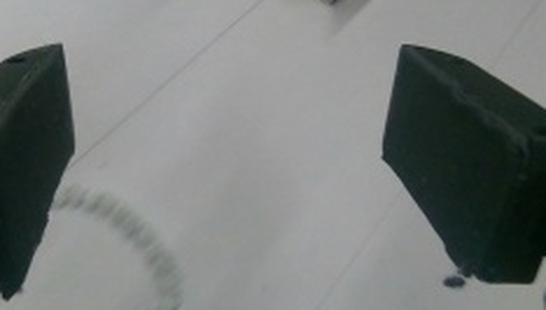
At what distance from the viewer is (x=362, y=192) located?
0.608 feet

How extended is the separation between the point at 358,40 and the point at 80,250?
0.14m

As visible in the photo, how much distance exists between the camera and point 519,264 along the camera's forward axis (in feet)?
0.30

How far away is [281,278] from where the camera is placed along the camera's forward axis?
0.543 feet

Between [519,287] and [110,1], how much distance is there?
0.18 metres

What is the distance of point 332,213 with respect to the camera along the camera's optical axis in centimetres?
17.9

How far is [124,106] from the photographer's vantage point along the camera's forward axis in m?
0.18

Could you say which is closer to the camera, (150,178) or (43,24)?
(150,178)

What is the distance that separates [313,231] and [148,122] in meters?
0.07

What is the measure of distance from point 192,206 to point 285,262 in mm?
36

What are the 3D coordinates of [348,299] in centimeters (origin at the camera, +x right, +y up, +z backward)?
(2.3, -4.5, -16.7)

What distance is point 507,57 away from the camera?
22.6 centimetres

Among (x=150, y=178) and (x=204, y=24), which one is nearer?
(x=150, y=178)

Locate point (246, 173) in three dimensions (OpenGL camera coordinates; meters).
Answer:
(-0.010, -0.006, -0.180)

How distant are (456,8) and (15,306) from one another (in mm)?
213

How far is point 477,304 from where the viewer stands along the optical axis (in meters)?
0.17

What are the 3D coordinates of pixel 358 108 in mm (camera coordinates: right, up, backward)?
(32, 18, -202)

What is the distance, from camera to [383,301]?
0.552 ft

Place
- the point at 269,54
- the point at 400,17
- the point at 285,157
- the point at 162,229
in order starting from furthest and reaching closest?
the point at 400,17 > the point at 269,54 > the point at 285,157 > the point at 162,229

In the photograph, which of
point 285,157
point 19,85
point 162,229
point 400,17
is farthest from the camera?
point 400,17

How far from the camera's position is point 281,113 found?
195mm

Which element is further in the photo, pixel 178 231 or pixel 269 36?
pixel 269 36

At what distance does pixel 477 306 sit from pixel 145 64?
0.14 metres
